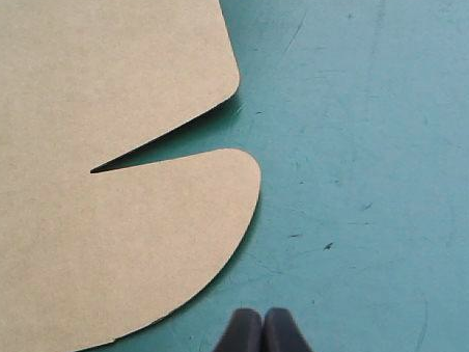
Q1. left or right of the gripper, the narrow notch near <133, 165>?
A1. I'd say left.

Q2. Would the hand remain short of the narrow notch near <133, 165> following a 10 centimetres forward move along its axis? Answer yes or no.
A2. Yes.

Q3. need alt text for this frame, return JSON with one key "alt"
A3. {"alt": "Flat tan sheet with a wedge-shaped cut and rounded corners lying on a teal surface, dark gripper tips at the bottom edge"}

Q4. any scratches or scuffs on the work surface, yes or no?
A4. yes, several marks

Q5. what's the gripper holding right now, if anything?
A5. nothing

